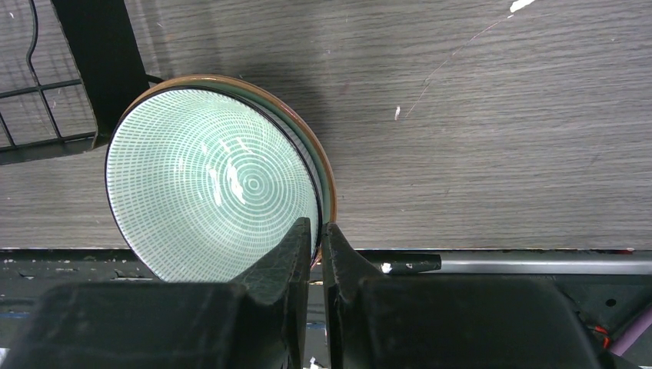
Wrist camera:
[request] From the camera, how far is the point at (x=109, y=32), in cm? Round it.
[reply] 16
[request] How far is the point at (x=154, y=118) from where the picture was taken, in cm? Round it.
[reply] 16
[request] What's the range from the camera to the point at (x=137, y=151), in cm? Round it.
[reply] 16
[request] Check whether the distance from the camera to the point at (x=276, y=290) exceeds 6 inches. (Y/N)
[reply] N
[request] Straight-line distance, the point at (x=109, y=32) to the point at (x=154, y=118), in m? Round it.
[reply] 0.05
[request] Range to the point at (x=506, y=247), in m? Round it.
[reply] 0.22
